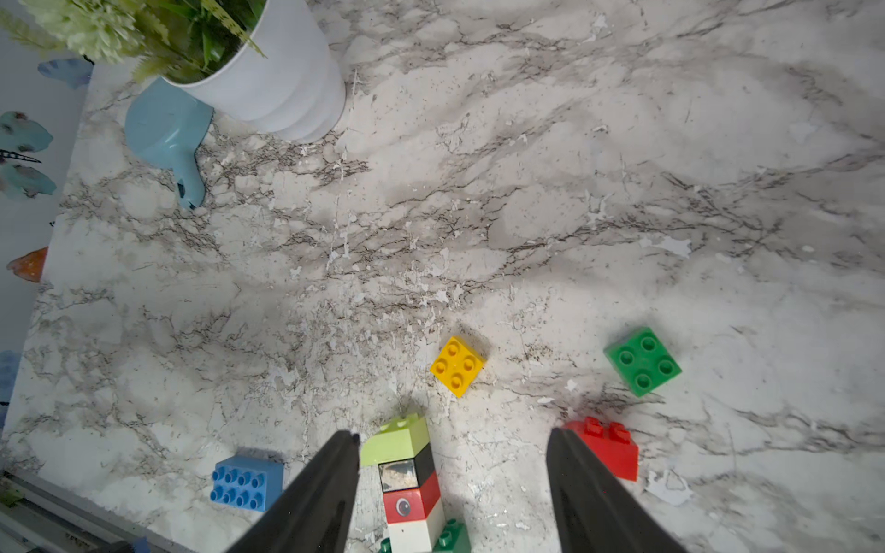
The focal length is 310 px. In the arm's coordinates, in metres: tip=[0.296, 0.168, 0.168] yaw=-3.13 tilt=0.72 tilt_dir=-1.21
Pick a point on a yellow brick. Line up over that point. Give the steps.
Yellow brick: at (456, 367)
Spot straight below the gripper: (505, 385)
Offset right in the picture ≈ -0.035 m
Offset up in the picture ≈ 0.013 m
Picture right, in the arm's axes = (cos(yaw), sin(yaw)) = (cos(-3.13), sin(-3.13)) = (-1.000, -0.012)
Picture up, in the arm's axes = (-sin(yaw), cos(yaw)) = (0.012, -1.000)
Move = offset right * picture right + offset up * picture up = -0.035 * (-1.000, -0.012) + 0.013 * (0.012, -1.000) = (0.035, -0.013) m
Target = tip + move = (0.296, 0.168) + (0.035, -0.013) = (0.331, 0.155) m
Length of the move = sqrt(0.035^2 + (-0.013)^2) = 0.037 m
Already lined up (within 0.02 m)? 0.037 >= 0.02, so no
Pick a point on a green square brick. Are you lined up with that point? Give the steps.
Green square brick: at (640, 358)
Spot straight below the gripper: (505, 385)
Offset right in the picture ≈ 0.092 m
Offset up in the picture ≈ 0.022 m
Picture right, in the arm's axes = (cos(yaw), sin(yaw)) = (cos(-3.13), sin(-3.13)) = (-1.000, -0.012)
Picture up, in the arm's axes = (-sin(yaw), cos(yaw)) = (0.012, -1.000)
Move = offset right * picture right + offset up * picture up = 0.092 * (-1.000, -0.012) + 0.022 * (0.012, -1.000) = (-0.092, -0.023) m
Target = tip + move = (0.296, 0.168) + (-0.092, -0.023) = (0.204, 0.145) m
Length of the move = sqrt((-0.092)^2 + (-0.023)^2) = 0.095 m
Lined up (within 0.02 m)? 0.095 >= 0.02, so no
